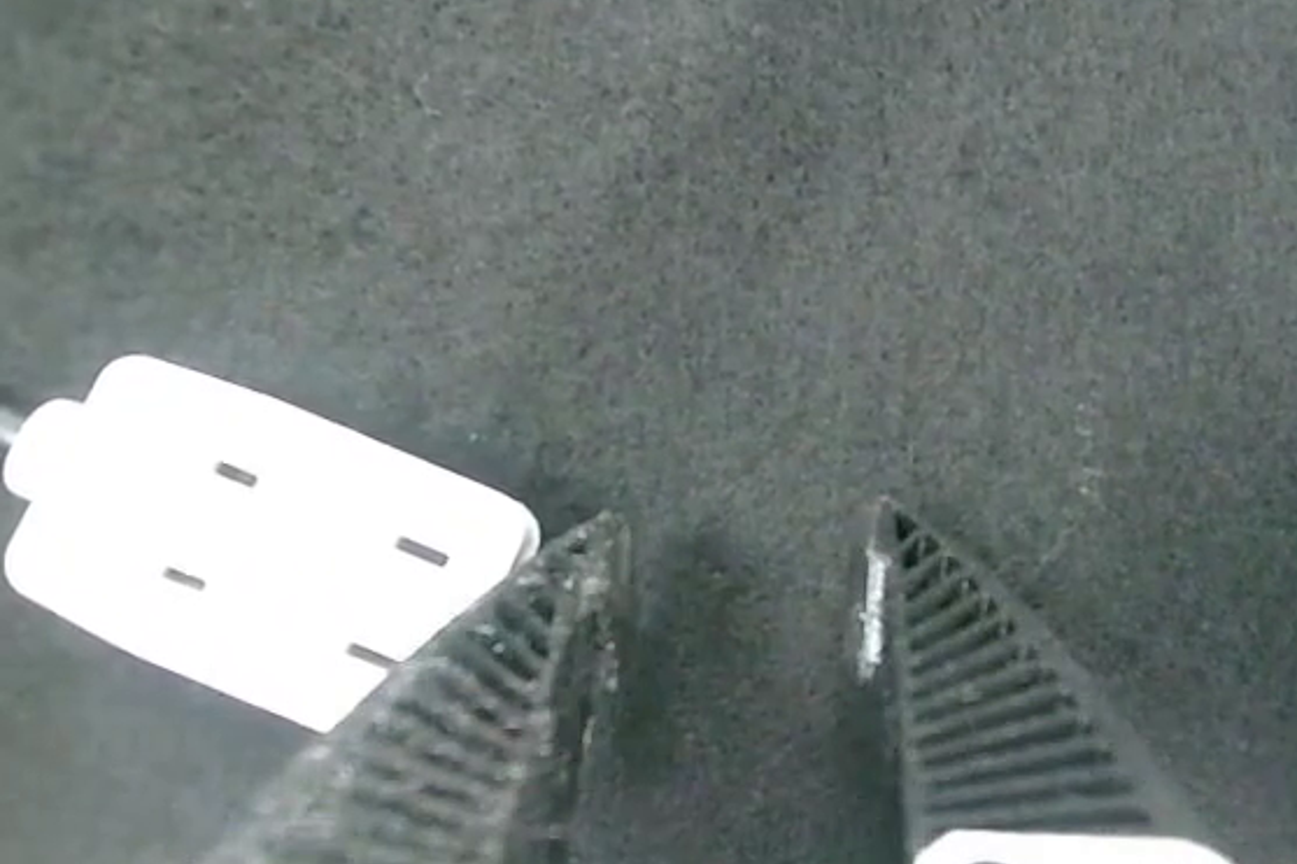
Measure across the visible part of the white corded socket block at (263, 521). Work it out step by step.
Actual span ≈ 3.1 cm
Endpoints: (197, 679), (309, 413)
Span in pixels = √((309 - 197)² + (679 - 413)²) = 289 px
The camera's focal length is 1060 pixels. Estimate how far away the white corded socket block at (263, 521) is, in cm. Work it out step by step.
Depth = focal length × actual span / span in pixels = 1060 × 3.1 / 289 = 11.4 cm
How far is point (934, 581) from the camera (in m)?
0.113
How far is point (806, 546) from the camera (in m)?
0.141
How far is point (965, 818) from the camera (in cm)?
8.6
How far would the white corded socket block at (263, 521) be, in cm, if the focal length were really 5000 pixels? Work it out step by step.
Depth = focal length × actual span / span in pixels = 5000 × 3.1 / 289 = 53.6 cm
